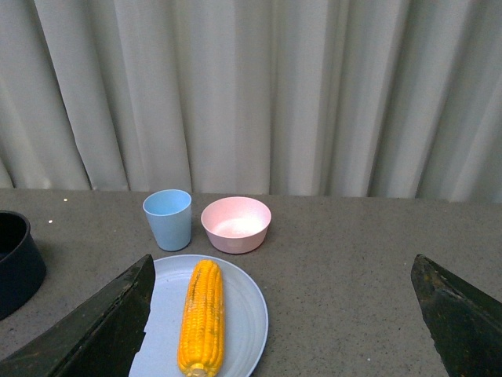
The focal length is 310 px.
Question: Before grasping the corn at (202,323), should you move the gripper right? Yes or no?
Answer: no

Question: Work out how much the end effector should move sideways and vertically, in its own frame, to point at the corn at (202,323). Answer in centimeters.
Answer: left: 6.3, then down: 23.1

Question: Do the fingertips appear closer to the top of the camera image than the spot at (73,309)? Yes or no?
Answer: yes

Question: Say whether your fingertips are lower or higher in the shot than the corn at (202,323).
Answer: higher

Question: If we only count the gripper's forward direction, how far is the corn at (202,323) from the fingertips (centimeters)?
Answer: 15.1

